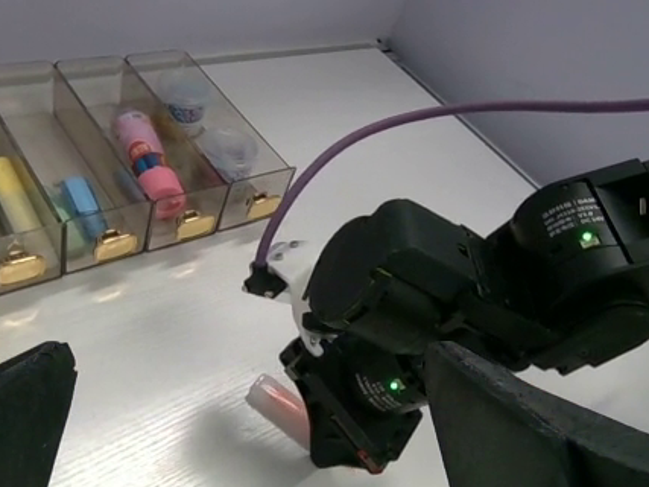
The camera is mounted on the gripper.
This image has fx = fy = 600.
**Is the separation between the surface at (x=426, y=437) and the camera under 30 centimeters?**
no

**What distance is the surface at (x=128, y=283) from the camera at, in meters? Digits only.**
0.504

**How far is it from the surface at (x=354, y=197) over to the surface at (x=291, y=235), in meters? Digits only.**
0.116

